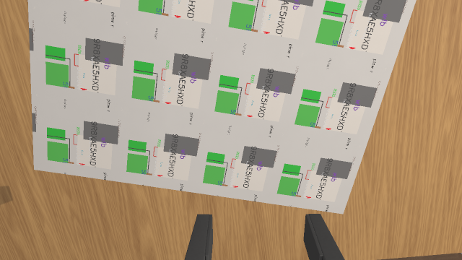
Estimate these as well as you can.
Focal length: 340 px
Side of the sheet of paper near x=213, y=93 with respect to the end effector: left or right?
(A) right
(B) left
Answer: (B)
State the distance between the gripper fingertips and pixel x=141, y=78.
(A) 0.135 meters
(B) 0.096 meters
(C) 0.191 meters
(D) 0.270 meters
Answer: (C)
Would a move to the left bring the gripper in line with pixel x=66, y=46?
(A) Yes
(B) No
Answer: (A)
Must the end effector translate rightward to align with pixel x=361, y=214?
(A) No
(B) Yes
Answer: (B)
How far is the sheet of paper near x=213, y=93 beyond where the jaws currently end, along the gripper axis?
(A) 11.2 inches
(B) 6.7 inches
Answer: (B)
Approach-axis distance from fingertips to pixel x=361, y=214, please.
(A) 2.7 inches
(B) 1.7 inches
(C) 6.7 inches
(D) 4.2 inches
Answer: (C)
